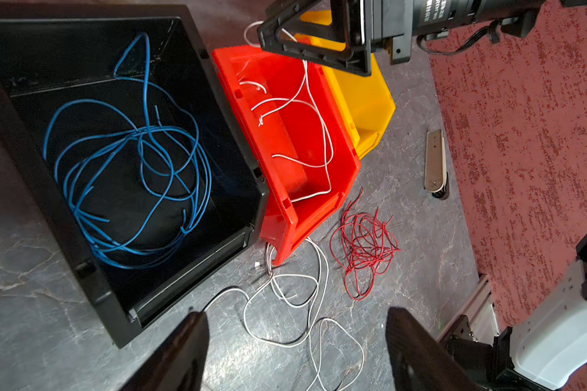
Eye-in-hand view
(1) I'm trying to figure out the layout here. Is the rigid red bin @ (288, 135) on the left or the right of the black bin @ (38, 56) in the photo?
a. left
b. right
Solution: b. right
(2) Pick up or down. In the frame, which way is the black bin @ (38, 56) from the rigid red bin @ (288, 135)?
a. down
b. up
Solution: b. up
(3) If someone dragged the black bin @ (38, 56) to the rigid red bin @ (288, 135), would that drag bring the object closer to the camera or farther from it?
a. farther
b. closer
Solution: a. farther
